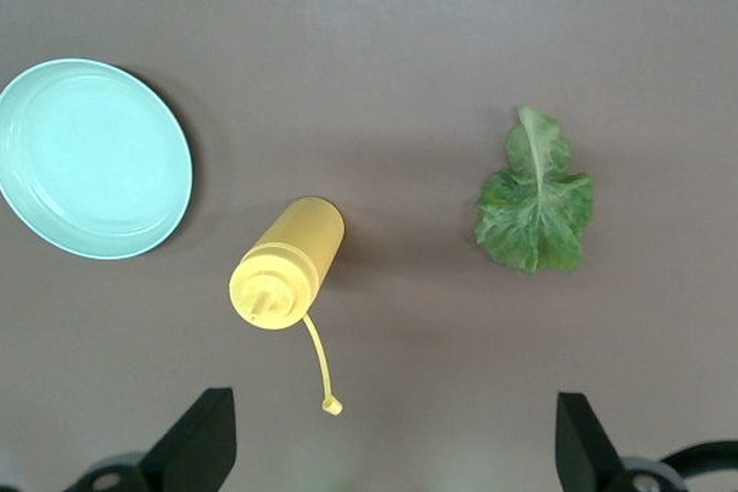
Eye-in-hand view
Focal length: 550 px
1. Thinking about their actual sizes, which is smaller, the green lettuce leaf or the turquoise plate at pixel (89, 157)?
green lettuce leaf
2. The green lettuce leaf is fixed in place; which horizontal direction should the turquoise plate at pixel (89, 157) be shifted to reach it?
right
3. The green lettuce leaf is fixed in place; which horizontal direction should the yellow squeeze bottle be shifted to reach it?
right
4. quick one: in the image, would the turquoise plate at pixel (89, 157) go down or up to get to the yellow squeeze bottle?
down
